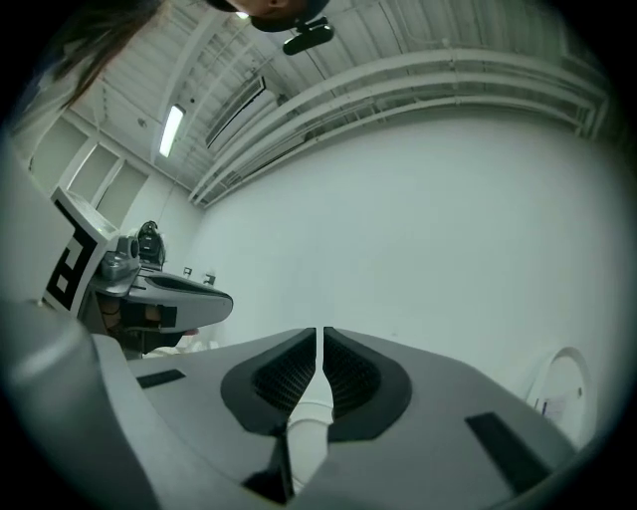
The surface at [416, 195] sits 668mm from the camera.
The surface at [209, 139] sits 1365mm from the camera.
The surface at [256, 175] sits 1918mm from the camera.
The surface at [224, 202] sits 2198mm from the camera.
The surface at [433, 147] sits 711mm from the camera.
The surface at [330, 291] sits 713mm from the camera.
